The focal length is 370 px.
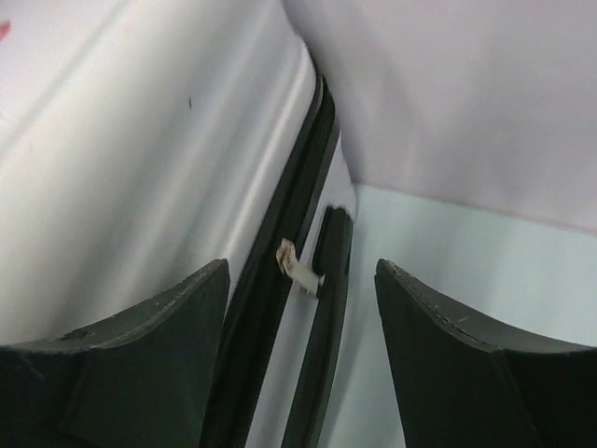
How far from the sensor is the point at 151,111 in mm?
138

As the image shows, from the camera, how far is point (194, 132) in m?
0.152

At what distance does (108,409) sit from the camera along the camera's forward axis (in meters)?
0.063

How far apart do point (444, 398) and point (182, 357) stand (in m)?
0.065

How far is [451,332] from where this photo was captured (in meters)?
0.077

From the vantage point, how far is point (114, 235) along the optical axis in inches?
4.99

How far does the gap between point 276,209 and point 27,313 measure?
0.108 meters

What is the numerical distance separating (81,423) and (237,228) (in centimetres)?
11.0

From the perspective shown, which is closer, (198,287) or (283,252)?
(198,287)

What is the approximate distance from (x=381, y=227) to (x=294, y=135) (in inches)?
5.80

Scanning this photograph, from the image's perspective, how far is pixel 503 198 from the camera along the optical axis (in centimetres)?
26.6

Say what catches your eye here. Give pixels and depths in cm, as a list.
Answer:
- white shell (140, 140): 13.5 cm

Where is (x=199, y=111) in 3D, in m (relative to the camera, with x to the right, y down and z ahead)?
(-0.044, -0.046, 0.154)

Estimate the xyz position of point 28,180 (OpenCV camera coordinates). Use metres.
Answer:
(-0.088, -0.013, 0.116)

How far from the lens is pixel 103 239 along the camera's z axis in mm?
125

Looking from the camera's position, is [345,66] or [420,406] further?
[345,66]

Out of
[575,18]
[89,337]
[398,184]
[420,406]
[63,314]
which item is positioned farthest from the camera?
[398,184]

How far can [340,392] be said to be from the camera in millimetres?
259
